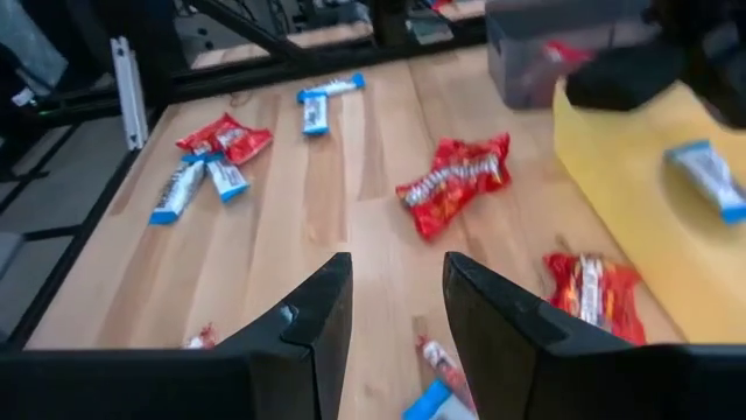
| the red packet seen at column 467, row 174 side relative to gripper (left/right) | right |
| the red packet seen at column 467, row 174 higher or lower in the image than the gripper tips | higher |
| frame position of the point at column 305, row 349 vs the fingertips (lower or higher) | lower |
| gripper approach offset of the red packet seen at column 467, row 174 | 24 cm |
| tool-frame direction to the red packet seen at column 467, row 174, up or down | down |
